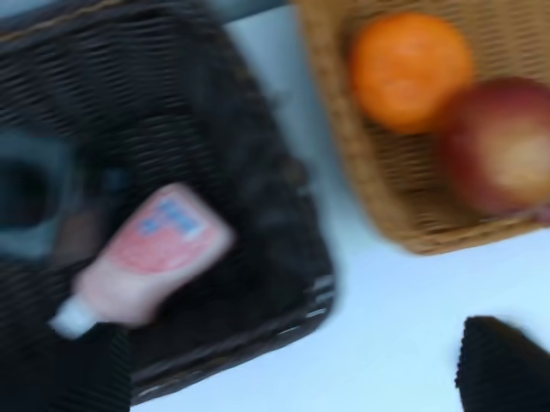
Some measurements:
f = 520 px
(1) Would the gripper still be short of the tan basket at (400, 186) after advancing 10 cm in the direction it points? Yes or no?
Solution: Yes.
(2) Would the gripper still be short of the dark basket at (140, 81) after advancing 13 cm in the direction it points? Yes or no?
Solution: Yes.
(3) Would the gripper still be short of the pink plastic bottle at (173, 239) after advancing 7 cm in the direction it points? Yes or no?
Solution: Yes.
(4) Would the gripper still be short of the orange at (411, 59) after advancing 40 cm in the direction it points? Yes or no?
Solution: No.
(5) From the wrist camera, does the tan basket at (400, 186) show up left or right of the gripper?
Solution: Right.
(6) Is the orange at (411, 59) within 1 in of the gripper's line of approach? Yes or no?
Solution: No.
